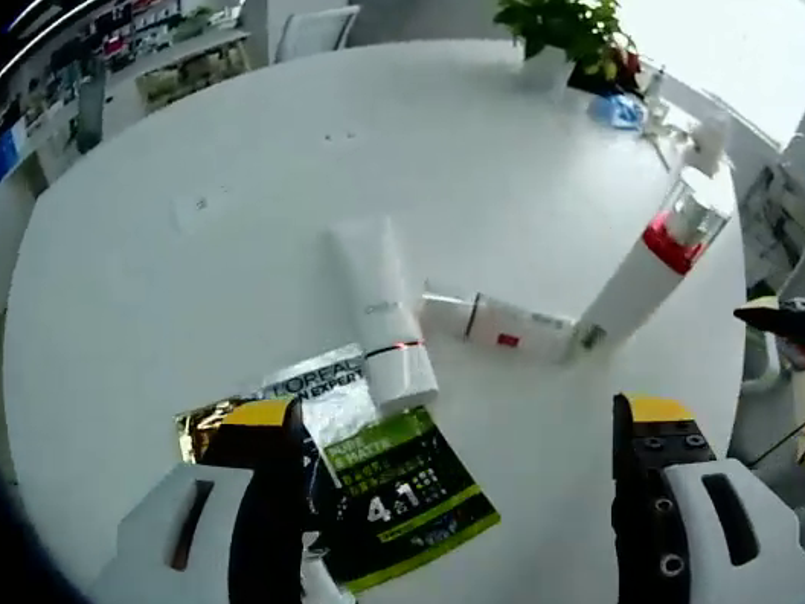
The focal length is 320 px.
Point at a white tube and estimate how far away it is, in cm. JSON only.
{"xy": [401, 375], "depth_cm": 18.5}
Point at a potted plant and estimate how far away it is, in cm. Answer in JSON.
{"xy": [570, 32], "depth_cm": 58.5}
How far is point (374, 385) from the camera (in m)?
0.184
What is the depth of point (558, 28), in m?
0.588
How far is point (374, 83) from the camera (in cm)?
59.9
